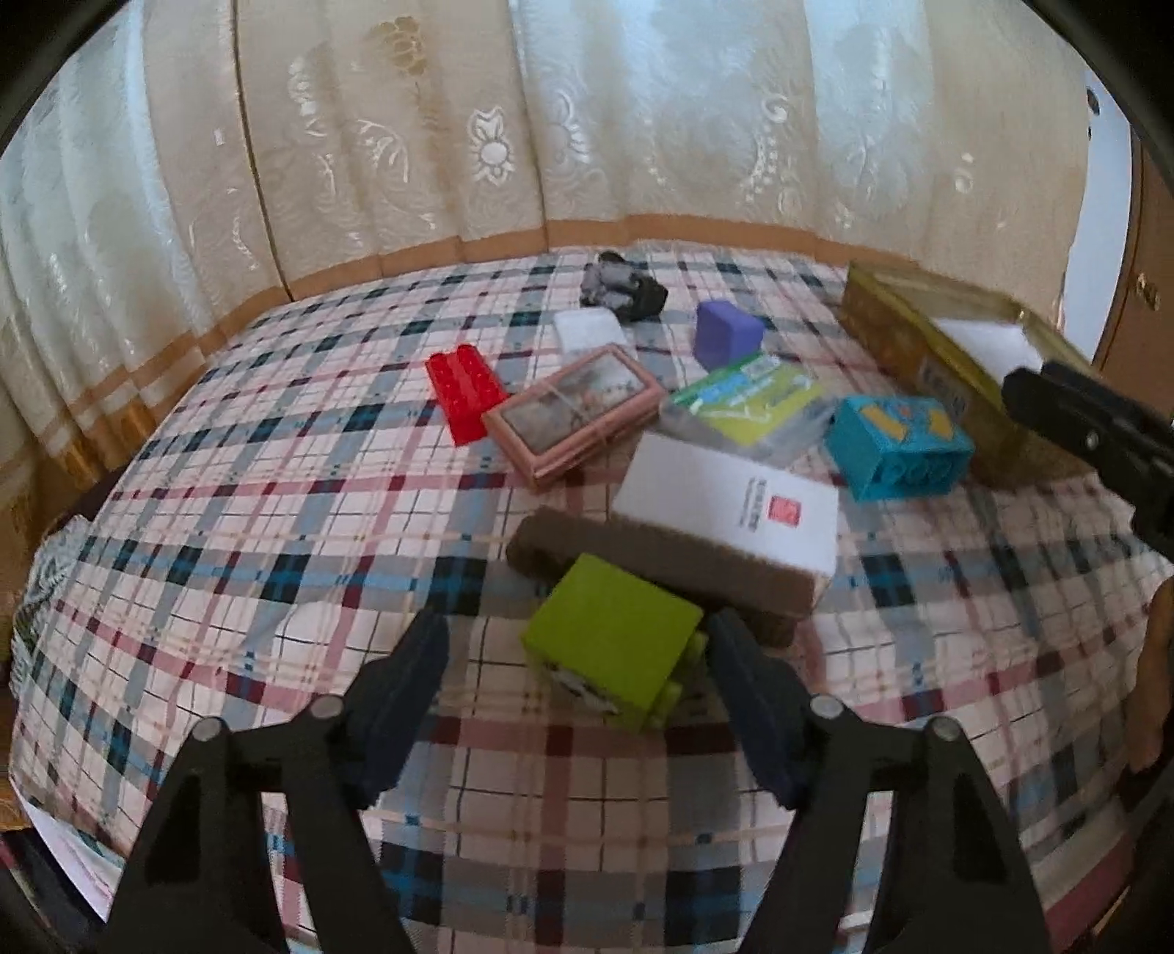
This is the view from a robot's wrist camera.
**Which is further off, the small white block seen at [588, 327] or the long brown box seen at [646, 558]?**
Looks like the small white block.

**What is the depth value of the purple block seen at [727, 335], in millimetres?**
It's roughly 208 millimetres from the lens.

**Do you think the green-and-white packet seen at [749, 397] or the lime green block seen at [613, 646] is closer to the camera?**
The lime green block sits closer.

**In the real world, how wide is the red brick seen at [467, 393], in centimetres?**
About 3.1 centimetres across.

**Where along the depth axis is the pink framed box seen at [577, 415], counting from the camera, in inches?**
The pink framed box seen at [577, 415] sits about 7.2 inches away.

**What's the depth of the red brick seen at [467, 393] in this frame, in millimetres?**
It's about 209 millimetres away.

